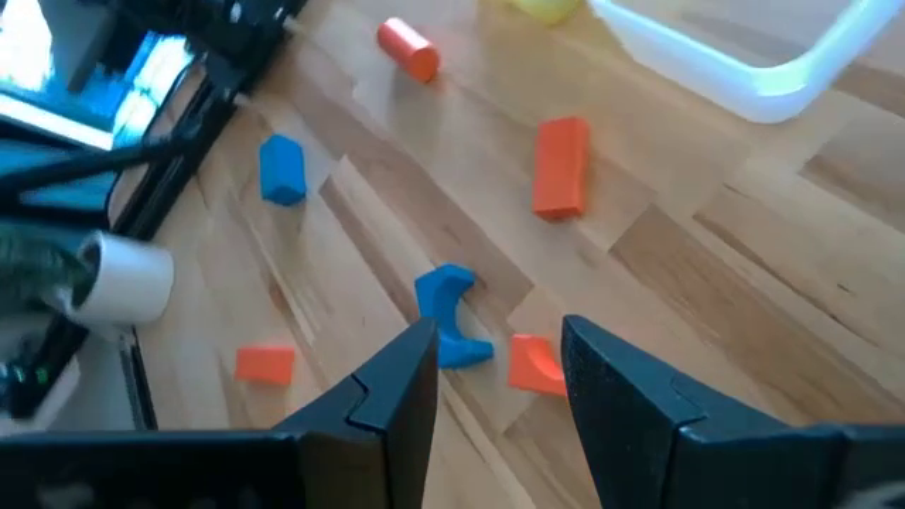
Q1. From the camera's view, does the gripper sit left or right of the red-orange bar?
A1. left

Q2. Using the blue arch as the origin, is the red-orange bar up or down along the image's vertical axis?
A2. up

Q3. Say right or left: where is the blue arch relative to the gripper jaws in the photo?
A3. left

